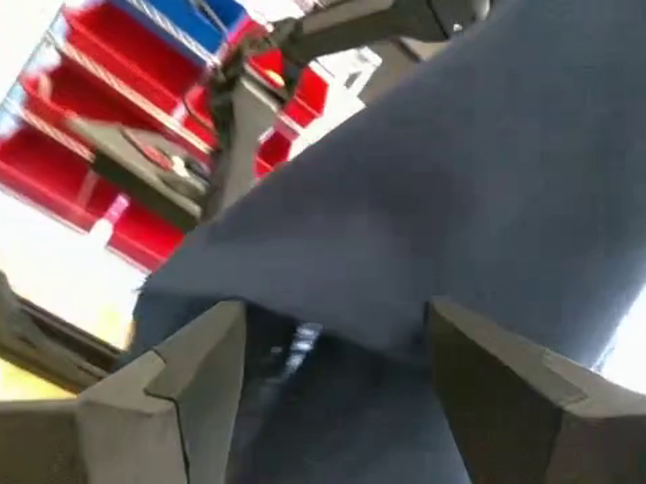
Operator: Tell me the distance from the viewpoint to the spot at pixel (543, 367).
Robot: about 70 millimetres
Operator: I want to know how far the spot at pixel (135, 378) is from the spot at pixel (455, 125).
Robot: about 100 millimetres
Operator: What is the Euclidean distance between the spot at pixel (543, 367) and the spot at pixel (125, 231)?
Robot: about 2283 millimetres
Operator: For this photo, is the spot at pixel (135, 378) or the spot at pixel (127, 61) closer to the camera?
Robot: the spot at pixel (135, 378)
